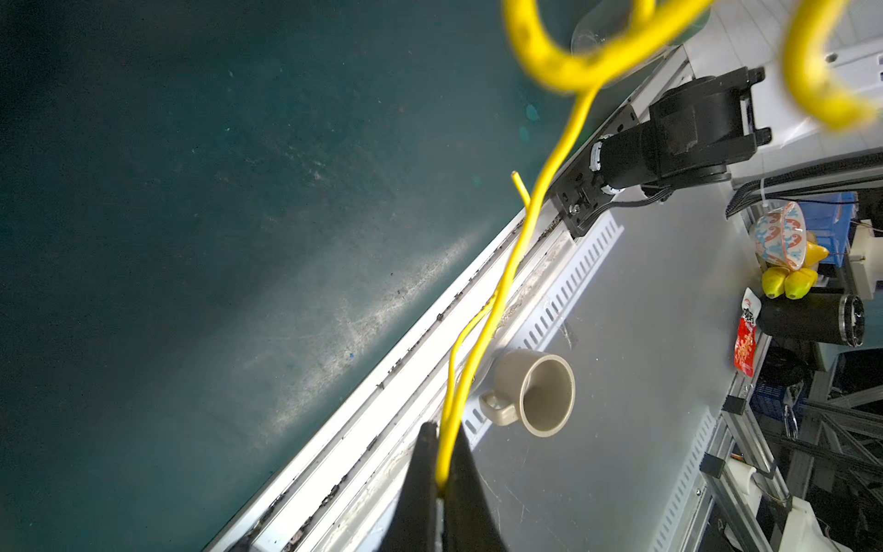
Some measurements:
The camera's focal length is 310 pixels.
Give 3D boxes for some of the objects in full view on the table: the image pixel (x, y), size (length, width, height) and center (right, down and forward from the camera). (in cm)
- beige mug: [536, 388]; [8.1, 6.7, 5.6]; [7.9, 9.8, 30.4] cm

